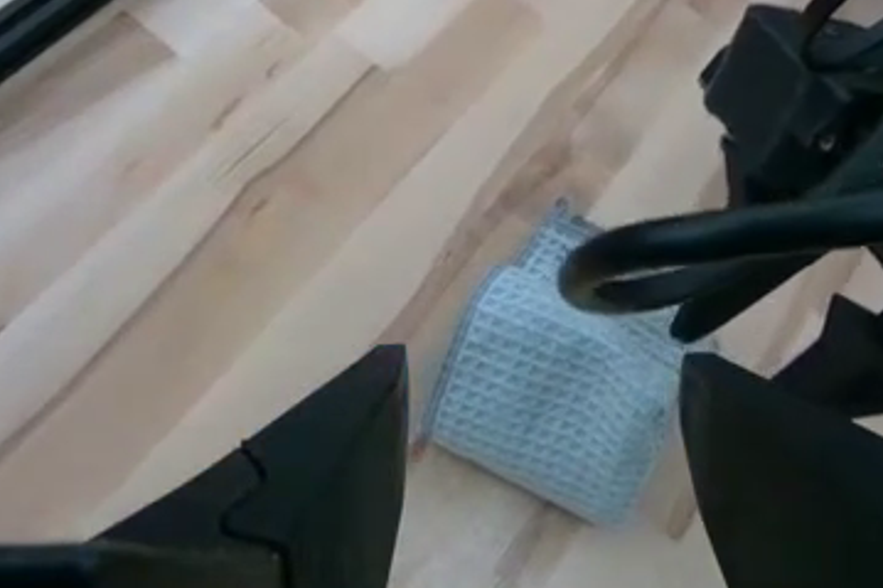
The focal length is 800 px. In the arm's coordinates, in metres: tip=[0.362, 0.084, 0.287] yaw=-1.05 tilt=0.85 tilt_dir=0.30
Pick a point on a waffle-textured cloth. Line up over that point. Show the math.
Waffle-textured cloth: pixel (552, 409)
Where the gripper would land: (346, 566)
Offset right in the image ≈ 0.077 m
Offset up in the image ≈ 0.060 m
Image right, in the arm's axes = (cos(yaw), sin(yaw)) = (cos(-1.05), sin(-1.05)) = (0.498, -0.867)
Image up, in the arm's axes = (-sin(yaw), cos(yaw)) = (0.867, 0.498)
Move = offset right × image right + offset up × image up = 0.077 × (0.498, -0.867) + 0.060 × (0.867, 0.498) = (0.090, -0.037) m
Target = tip + move = (0.362, 0.084) + (0.090, -0.037) = (0.452, 0.047) m
Length of the move = √(0.090² + (-0.037)²) = 0.097 m
Lined up already (within 0.02 m)? 0.097 ≥ 0.02, so no
